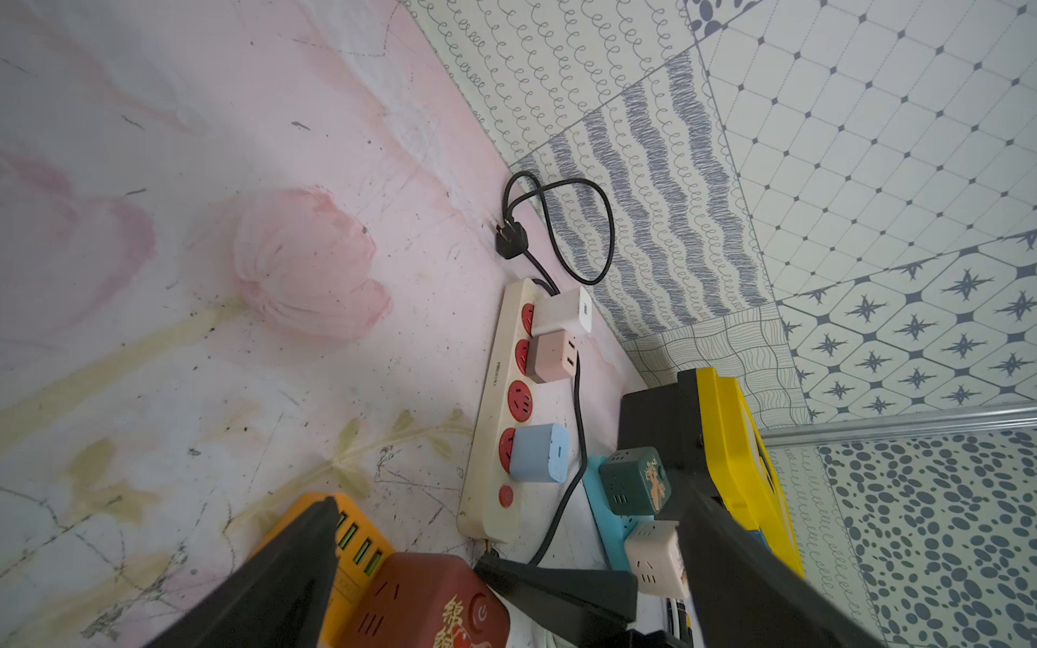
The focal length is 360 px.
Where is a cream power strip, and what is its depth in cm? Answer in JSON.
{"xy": [491, 493], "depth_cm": 29.5}
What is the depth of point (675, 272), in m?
0.628
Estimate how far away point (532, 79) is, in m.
0.484
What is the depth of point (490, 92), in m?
0.506
